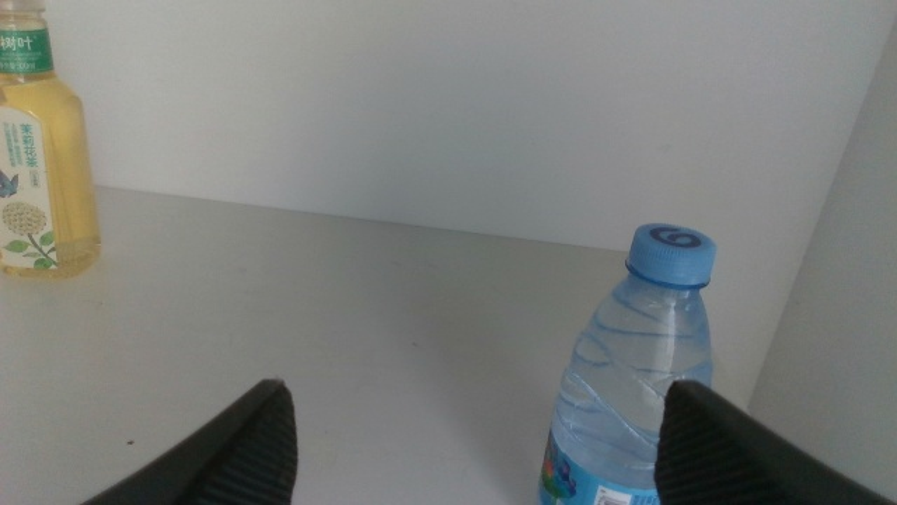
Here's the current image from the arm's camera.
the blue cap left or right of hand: right
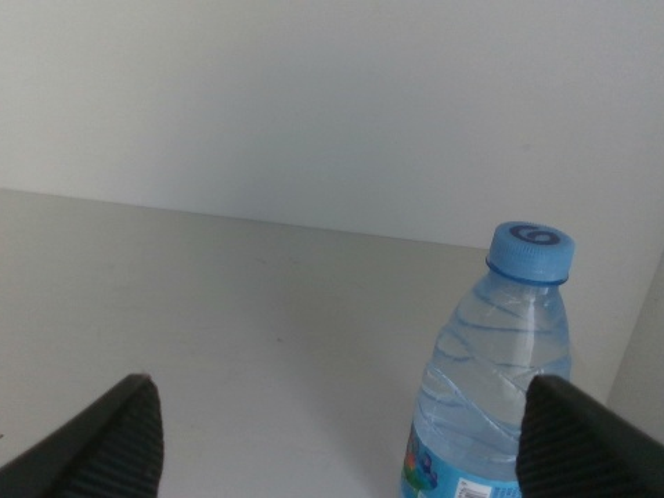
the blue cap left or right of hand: right
